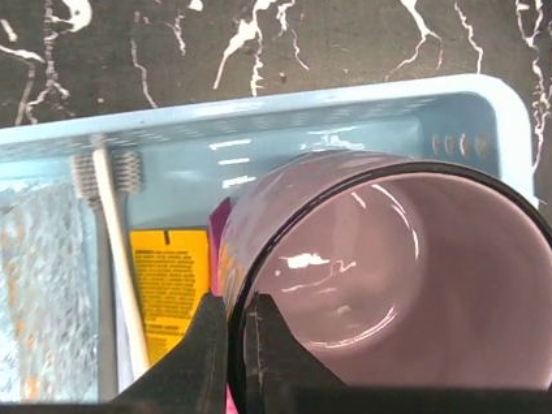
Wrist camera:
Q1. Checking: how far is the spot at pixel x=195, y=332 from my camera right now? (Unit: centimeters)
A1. That's 11.0 centimeters.

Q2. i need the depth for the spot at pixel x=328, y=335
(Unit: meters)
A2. Roughly 0.197 meters.

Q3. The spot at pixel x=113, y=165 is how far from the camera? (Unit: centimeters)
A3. The camera is 25.7 centimeters from the spot at pixel x=113, y=165.

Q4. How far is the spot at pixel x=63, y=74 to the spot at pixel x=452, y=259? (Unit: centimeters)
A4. I get 19.8 centimeters.

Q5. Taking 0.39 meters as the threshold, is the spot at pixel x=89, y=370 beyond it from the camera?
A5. no

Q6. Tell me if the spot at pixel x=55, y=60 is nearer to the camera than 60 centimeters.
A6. yes

